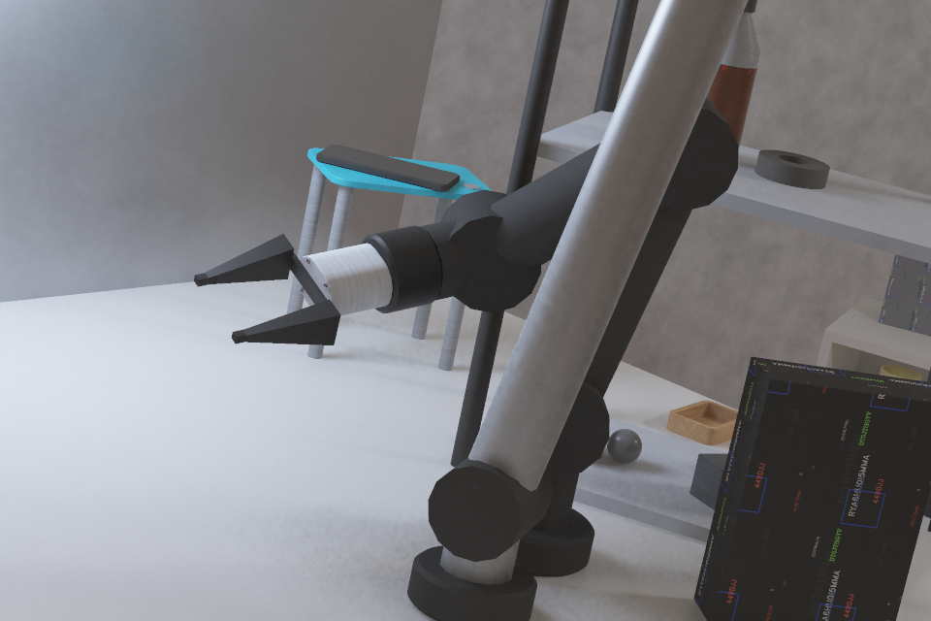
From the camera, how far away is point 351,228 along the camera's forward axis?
308.4 centimetres

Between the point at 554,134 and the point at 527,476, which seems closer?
the point at 527,476

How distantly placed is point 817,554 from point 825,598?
0.043 m

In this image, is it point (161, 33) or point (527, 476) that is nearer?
point (527, 476)

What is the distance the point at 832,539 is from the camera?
218.5 cm

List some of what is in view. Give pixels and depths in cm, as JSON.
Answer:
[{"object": "ball", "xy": [625, 445], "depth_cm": 251.0}]

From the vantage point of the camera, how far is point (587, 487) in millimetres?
2439

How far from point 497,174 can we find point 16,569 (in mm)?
3028

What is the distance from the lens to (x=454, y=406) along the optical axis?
2647 mm

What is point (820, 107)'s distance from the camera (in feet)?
17.146

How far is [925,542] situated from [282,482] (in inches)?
26.09

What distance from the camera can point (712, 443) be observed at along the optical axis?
2.689m

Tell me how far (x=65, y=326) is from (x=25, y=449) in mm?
384

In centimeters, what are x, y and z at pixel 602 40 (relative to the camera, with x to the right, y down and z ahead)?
(27.1, -53.3, 497.5)

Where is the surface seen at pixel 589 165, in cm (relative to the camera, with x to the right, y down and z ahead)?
(10.8, -12.7, 220.7)

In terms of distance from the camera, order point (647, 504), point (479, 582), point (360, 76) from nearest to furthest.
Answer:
point (479, 582) → point (647, 504) → point (360, 76)

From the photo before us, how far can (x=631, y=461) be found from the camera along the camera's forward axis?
8.272ft

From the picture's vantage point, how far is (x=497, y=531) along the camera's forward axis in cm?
205.8
